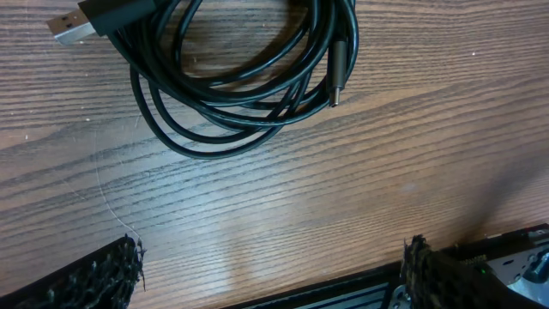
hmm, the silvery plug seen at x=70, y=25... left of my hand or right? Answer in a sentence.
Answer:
The lateral correction needed for the silvery plug seen at x=70, y=25 is to the left.
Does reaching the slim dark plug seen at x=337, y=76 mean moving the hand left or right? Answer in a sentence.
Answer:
Compared with the jaws, the slim dark plug seen at x=337, y=76 is off to the right.
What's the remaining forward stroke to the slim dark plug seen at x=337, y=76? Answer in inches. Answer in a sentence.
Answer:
The gripper's remaining advance to be level with the slim dark plug seen at x=337, y=76 is 2.2 inches.
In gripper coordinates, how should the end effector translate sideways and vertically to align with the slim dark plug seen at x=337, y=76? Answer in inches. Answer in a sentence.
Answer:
To center the slim dark plug seen at x=337, y=76 on the tool axis, the gripper moves 1.1 inches right and 1.9 inches up.
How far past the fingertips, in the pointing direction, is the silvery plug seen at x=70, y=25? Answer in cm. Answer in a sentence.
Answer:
Only counting the approach direction, the silvery plug seen at x=70, y=25 is forward of the fingertip plane by 4.0 centimeters.
